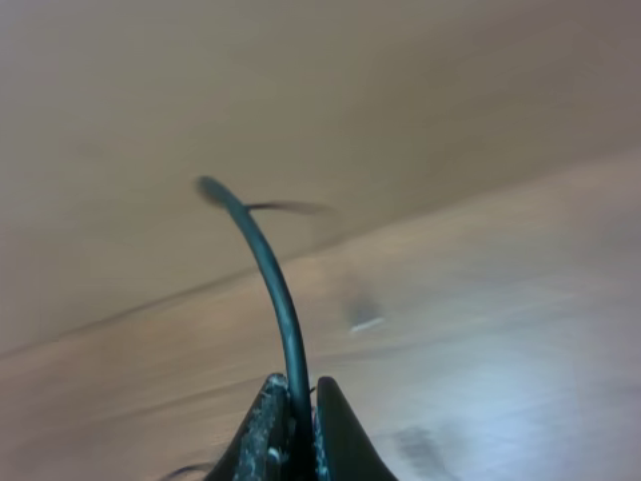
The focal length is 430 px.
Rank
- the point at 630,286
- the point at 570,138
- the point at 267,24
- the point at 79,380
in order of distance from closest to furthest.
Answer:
the point at 267,24
the point at 630,286
the point at 570,138
the point at 79,380

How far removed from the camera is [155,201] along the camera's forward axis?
503mm

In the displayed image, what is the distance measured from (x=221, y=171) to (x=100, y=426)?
44.9cm

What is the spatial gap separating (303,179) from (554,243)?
0.29 m

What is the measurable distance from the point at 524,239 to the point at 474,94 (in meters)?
0.18

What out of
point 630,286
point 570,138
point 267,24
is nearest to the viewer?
point 267,24

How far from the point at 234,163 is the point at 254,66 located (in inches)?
4.77

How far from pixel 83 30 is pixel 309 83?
188 mm

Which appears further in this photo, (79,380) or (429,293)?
(79,380)

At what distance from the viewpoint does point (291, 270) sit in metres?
0.62

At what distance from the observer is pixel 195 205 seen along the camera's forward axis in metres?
0.52

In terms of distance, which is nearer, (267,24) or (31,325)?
(267,24)

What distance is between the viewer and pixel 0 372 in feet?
2.60

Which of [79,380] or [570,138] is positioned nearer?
[570,138]

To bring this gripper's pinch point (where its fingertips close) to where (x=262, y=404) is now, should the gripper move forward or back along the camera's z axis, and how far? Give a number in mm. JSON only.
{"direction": "back", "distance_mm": 18}

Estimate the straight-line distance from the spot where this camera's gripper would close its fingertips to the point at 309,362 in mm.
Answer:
475

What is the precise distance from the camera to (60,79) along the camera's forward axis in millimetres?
359

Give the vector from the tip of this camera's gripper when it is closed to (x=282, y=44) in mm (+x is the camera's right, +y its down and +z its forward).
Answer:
(-30, -199, 267)

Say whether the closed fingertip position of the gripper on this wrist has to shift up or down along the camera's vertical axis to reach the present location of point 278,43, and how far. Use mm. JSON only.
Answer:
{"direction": "up", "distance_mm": 200}

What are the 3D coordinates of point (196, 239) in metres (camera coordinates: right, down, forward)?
(-0.165, -0.001, 0.576)

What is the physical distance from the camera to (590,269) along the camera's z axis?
0.47 m

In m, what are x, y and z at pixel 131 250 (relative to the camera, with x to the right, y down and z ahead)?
(-0.253, 0.013, 0.574)

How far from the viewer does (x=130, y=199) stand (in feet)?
1.62

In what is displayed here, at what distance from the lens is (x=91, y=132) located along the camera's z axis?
0.41 m

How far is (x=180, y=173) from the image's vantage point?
1.539ft

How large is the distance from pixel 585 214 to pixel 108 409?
2.300 ft

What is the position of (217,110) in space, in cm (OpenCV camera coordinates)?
(-9.8, -12.4, 40.8)
